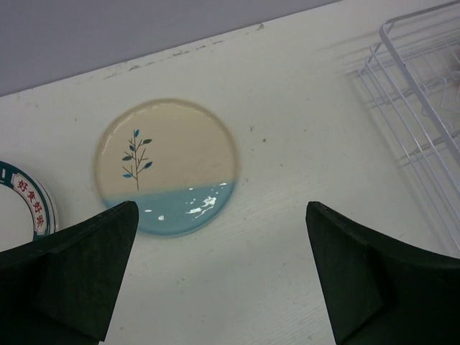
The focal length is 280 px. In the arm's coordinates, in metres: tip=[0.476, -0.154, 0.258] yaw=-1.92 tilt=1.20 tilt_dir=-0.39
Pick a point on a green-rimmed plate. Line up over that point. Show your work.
Green-rimmed plate: pixel (25, 205)
Where the gripper would land: (210, 243)
Gap right in the image: about -0.241 m
Gap up in the image: about 0.045 m
Image right, in the arm's axes = (cos(yaw), sin(yaw)) = (cos(-1.92), sin(-1.92)) = (-0.342, -0.940)
Image up, in the arm's axes = (-sin(yaw), cos(yaw)) = (0.940, -0.342)
Move = gap right * image right + gap up * image up = -0.241 * (-0.342, -0.940) + 0.045 * (0.940, -0.342) = (0.125, 0.211) m
Target = tip + move = (0.476, -0.154) + (0.125, 0.211) = (0.601, 0.057) m
Distance to move = sqrt(0.125^2 + 0.211^2) = 0.245 m
Lined up before moving (within 0.02 m)? 0.245 >= 0.02, so no
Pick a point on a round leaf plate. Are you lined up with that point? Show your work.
Round leaf plate: pixel (167, 167)
Where the gripper would land: (210, 243)
Gap right in the image: about -0.066 m
Gap up in the image: about 0.107 m
Image right, in the arm's axes = (cos(yaw), sin(yaw)) = (cos(-1.92), sin(-1.92)) = (-0.342, -0.940)
Image up, in the arm's axes = (-sin(yaw), cos(yaw)) = (0.940, -0.342)
Move = gap right * image right + gap up * image up = -0.066 * (-0.342, -0.940) + 0.107 * (0.940, -0.342) = (0.123, 0.025) m
Target = tip + move = (0.476, -0.154) + (0.123, 0.025) = (0.599, -0.129) m
Distance to move = sqrt(0.123^2 + 0.025^2) = 0.126 m
Lined up (within 0.02 m)? 0.126 >= 0.02, so no
